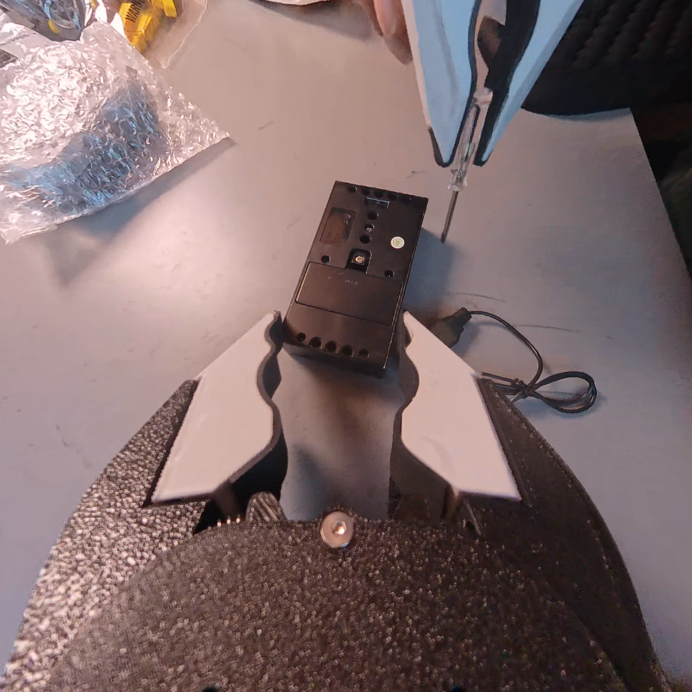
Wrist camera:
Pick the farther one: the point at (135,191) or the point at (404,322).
The point at (135,191)

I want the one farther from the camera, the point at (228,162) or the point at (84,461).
The point at (228,162)

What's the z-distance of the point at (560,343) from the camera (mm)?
About 163 mm

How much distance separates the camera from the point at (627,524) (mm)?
About 137 mm

